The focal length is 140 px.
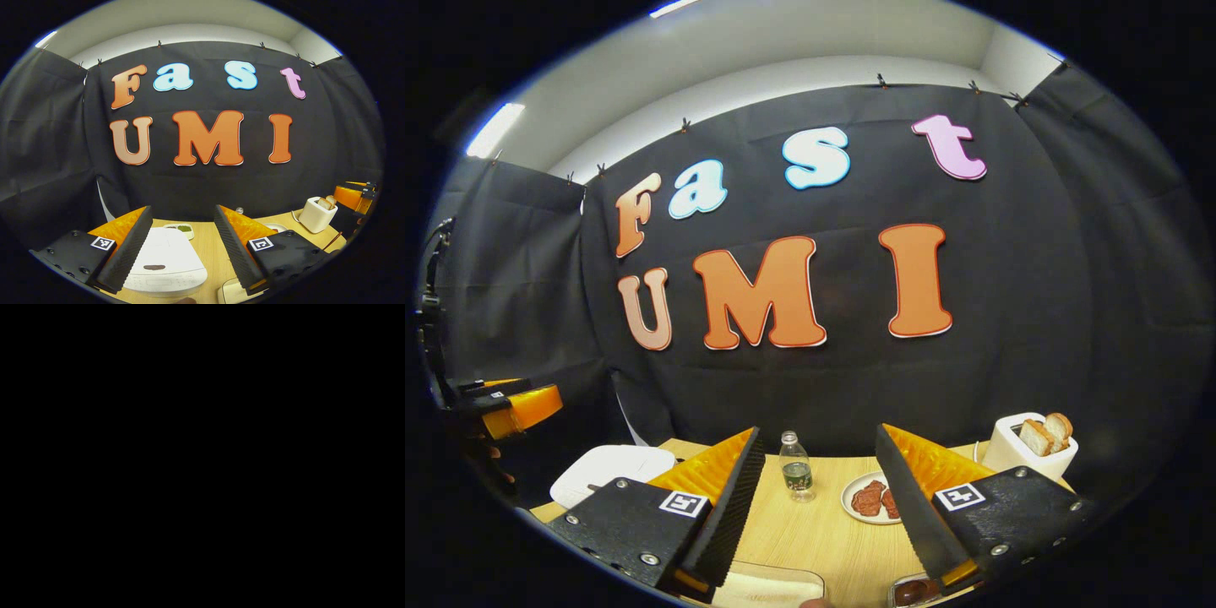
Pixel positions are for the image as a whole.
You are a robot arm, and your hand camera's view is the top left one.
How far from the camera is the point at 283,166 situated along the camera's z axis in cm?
62.5

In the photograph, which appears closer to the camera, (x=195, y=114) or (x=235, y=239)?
(x=235, y=239)

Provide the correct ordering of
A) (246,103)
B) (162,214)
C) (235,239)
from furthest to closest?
1. (162,214)
2. (246,103)
3. (235,239)

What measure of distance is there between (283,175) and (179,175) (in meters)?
0.570

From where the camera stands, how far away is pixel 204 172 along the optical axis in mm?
661

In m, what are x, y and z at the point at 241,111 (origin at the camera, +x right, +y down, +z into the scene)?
(0.199, -0.223, 0.621)

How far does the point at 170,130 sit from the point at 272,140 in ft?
1.753

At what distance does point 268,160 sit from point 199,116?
17.01 inches

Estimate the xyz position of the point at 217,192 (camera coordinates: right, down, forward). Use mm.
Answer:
(81, 235, 660)

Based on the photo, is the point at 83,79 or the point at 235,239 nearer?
the point at 235,239

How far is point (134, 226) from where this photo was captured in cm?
8.8

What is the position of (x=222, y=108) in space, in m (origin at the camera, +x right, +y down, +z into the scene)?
(0.105, -0.243, 0.638)

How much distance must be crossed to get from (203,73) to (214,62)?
11.4 cm

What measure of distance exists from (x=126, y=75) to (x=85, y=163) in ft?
2.645

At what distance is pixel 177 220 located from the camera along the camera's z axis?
0.701 meters

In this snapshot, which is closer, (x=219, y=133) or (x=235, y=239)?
(x=235, y=239)

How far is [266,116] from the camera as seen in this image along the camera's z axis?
612mm

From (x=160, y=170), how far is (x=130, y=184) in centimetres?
27.0

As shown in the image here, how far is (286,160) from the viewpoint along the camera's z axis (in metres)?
0.621

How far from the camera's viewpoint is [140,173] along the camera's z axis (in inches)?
28.36

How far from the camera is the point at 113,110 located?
733mm

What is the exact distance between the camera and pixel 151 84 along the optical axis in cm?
68.5

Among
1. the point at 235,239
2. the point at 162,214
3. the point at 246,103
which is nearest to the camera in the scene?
the point at 235,239
